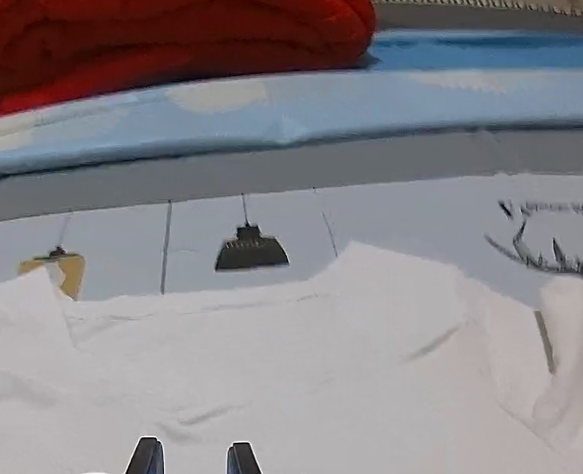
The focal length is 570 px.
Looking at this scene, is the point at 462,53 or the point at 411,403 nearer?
the point at 411,403

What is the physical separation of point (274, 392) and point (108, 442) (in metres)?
0.104

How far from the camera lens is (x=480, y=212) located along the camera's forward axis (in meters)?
0.504

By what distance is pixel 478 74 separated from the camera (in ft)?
2.436

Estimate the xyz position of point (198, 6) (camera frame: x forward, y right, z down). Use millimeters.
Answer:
(710, -113, -309)

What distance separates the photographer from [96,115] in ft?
2.212

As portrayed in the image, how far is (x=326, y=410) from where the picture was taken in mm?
326

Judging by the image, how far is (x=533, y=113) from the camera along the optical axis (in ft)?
2.180

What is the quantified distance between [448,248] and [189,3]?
18.52 inches

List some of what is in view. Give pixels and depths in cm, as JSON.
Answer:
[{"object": "red blanket", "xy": [164, 0], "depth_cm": 68.9}, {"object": "printed bed sheet", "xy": [355, 221], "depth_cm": 49.4}, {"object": "blue sheet", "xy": [278, 107], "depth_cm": 67.2}, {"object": "small white T-shirt", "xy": [278, 359], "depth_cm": 36.2}]

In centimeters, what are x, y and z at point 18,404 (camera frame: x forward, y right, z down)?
(32.7, -17.5, 10.6)

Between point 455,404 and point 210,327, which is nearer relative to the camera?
point 455,404

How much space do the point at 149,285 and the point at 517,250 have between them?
302 mm

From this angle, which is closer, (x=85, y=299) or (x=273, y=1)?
(x=85, y=299)

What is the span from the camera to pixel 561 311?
1.285 ft

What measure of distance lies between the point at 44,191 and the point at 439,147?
0.427m

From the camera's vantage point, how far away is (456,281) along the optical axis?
16.65 inches

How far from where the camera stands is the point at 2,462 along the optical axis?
0.288 metres
